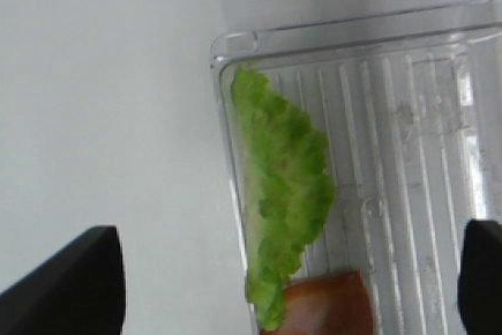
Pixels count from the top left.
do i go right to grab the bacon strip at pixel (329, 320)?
yes
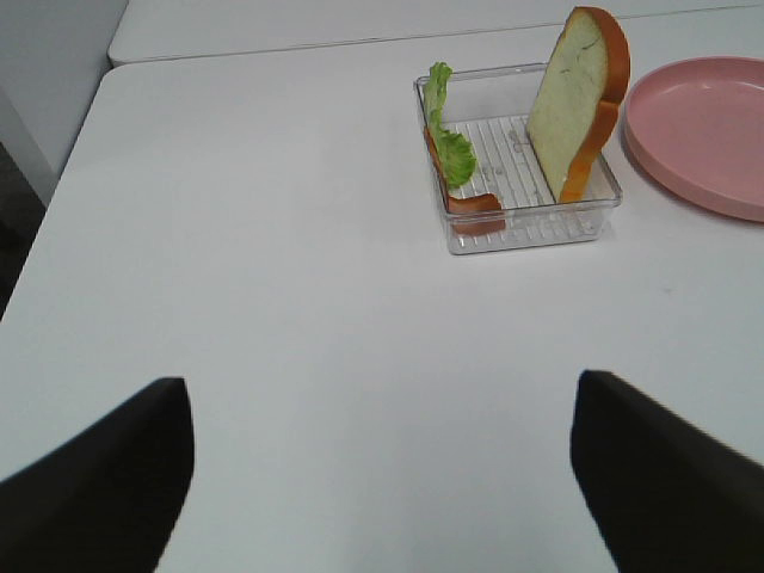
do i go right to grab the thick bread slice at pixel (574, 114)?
yes
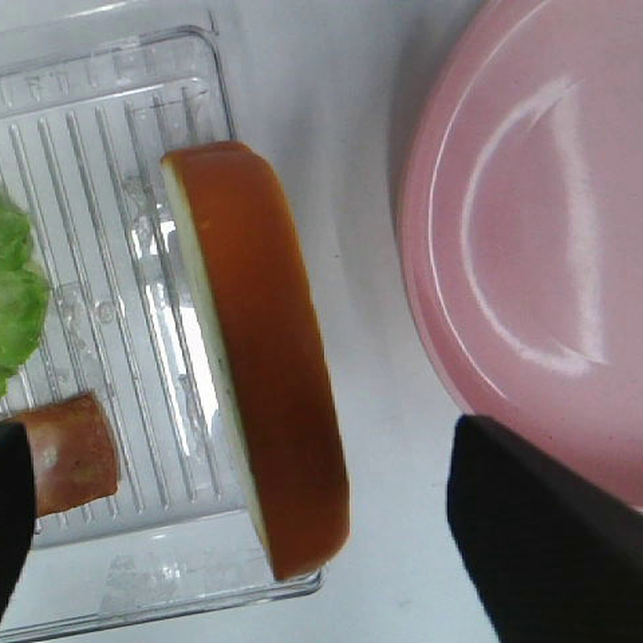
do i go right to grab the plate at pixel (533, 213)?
yes
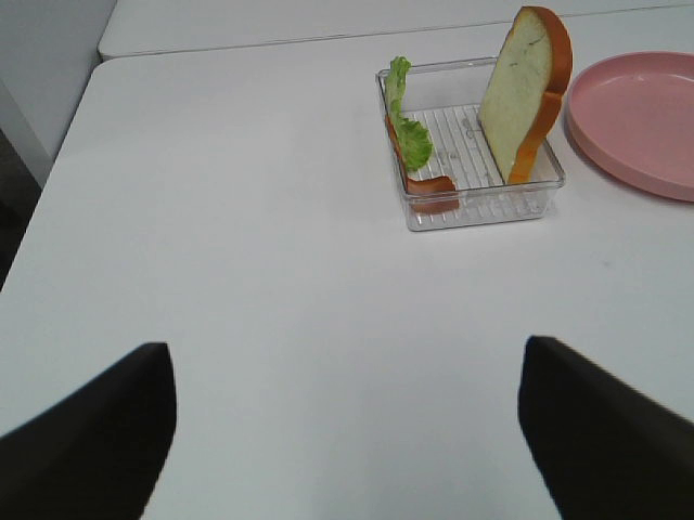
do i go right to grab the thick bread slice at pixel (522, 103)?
yes
